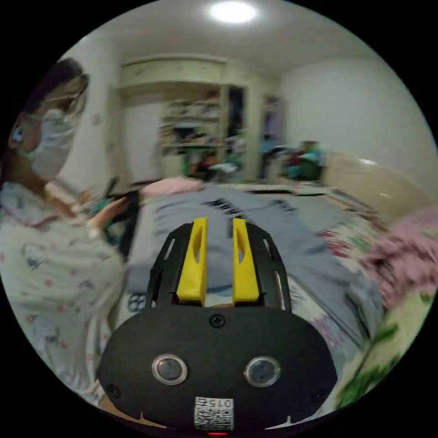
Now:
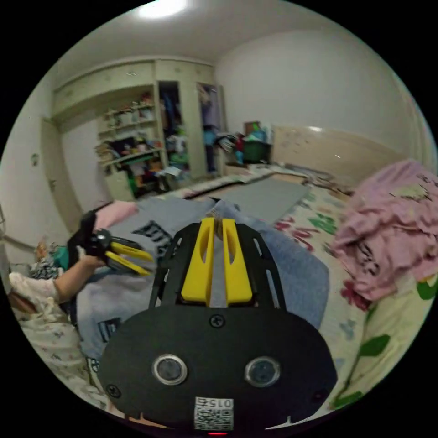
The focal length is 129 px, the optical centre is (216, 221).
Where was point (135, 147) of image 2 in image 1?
[195, 137]
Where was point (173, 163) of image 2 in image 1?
[226, 161]
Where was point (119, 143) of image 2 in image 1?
[180, 131]
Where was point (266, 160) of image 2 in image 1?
[316, 181]
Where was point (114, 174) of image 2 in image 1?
[170, 156]
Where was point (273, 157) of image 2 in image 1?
[323, 179]
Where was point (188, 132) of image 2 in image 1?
[247, 136]
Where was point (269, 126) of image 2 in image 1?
[324, 149]
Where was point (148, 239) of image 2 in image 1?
[216, 210]
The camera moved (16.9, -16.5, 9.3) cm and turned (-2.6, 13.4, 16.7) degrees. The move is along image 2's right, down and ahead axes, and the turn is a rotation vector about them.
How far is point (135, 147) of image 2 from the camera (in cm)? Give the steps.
Same point in image 1: (195, 137)
Lens distortion: too large to triangulate
Estimated depth: about 266.5 cm
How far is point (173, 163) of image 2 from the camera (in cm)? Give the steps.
Same point in image 1: (226, 161)
Lens distortion: too large to triangulate
Estimated depth: about 330.7 cm
